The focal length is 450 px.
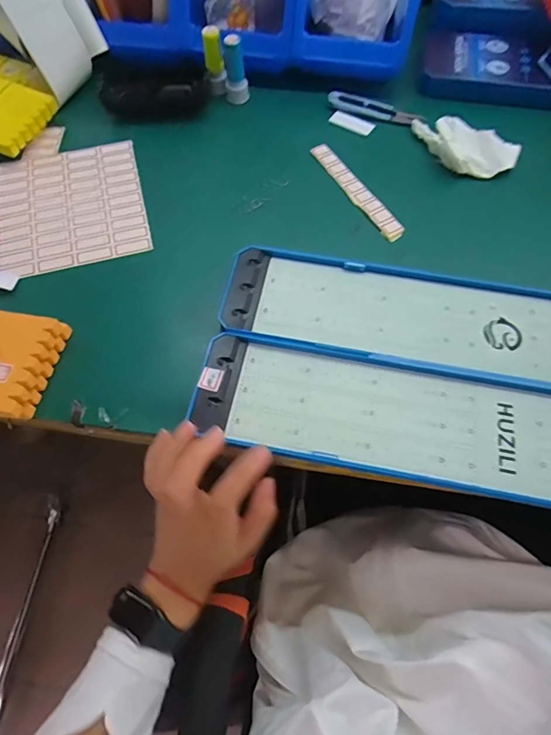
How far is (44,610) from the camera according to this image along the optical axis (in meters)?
0.938

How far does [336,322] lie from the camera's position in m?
0.370

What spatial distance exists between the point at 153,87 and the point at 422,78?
0.963ft

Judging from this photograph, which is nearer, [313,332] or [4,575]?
[313,332]

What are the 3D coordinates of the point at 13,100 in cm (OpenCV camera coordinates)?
(-26.7, -27.1, 45.8)

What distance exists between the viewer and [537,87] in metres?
0.486

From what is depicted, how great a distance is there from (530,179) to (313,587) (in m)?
0.454

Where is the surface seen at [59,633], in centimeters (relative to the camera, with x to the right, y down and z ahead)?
(-45.0, 55.5, 94.0)

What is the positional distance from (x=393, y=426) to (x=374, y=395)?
0.027 metres

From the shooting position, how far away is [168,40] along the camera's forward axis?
1.609 feet

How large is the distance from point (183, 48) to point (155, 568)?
52.0 centimetres

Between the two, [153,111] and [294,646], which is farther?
[153,111]

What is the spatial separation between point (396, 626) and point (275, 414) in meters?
0.218

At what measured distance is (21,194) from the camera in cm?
43.5

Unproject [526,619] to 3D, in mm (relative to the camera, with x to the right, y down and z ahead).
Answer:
(189, 190, 340)

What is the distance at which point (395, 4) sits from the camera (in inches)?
20.85

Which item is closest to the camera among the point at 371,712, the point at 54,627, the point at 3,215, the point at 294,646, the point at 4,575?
the point at 371,712

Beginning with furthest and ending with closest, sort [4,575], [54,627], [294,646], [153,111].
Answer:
[4,575] → [54,627] → [153,111] → [294,646]

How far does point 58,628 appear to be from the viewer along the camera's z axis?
0.941 metres

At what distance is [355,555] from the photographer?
42.1 cm

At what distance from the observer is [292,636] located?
0.386m

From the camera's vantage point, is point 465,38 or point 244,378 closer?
point 244,378

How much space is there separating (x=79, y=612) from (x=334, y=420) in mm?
927
